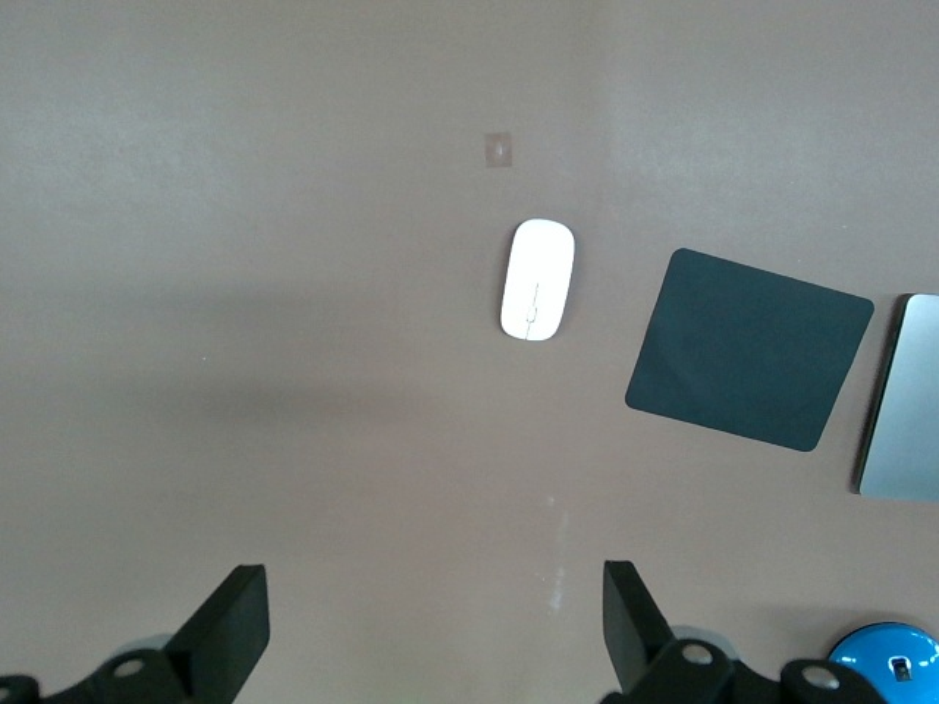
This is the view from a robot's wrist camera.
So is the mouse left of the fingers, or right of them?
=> Right
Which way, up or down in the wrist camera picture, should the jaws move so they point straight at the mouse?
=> Up
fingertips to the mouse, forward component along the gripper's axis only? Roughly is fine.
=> 37 cm
